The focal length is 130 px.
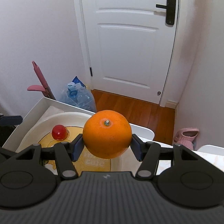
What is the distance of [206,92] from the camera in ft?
1.835

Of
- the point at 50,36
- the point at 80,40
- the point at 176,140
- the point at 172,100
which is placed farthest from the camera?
the point at 172,100

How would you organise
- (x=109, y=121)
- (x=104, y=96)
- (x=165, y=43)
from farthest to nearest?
(x=104, y=96) > (x=165, y=43) > (x=109, y=121)

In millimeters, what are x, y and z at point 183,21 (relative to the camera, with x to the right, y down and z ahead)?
(511, -617, 627)

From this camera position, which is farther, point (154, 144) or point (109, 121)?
point (109, 121)

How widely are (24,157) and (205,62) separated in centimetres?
88.0

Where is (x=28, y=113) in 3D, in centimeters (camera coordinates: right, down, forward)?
(-19.2, 0.6, 25.1)

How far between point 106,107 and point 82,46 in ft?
2.169

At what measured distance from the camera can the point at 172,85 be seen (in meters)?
1.073

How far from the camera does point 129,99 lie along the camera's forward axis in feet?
4.538

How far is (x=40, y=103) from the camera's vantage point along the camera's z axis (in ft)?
0.916

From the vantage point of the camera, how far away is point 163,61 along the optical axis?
3.094 feet

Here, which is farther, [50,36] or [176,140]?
[50,36]

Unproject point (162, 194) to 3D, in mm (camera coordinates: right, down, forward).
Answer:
(22, 35, 44)

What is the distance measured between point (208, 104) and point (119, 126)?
2.033 feet

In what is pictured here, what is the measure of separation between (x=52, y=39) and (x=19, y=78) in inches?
14.73

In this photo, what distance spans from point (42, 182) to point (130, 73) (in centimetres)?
119.7

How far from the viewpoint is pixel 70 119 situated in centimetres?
25.7

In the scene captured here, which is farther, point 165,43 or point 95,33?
point 95,33

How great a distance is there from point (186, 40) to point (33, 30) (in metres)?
1.050

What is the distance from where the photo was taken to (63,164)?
65 millimetres

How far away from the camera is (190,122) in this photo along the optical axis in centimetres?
72.3

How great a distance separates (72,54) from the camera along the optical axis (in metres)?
1.024
